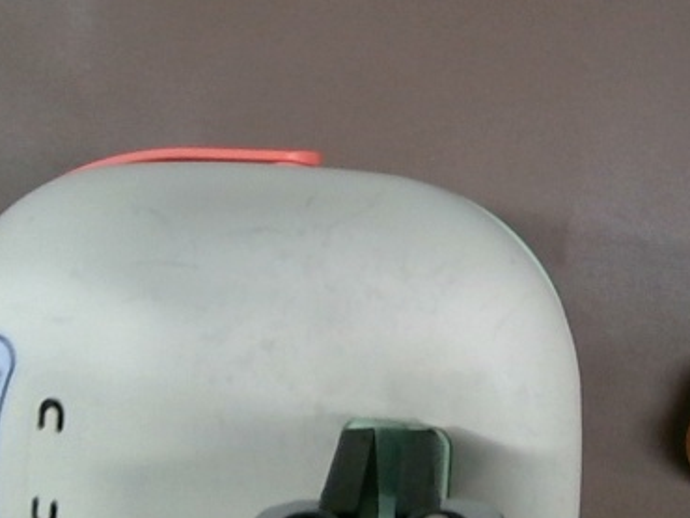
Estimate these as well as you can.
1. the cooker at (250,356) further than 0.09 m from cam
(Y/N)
Y
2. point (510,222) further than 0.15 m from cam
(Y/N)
Y
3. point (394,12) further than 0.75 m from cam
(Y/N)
N
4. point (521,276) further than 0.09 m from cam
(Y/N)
Y
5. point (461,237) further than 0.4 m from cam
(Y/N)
N
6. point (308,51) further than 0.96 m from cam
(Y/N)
N
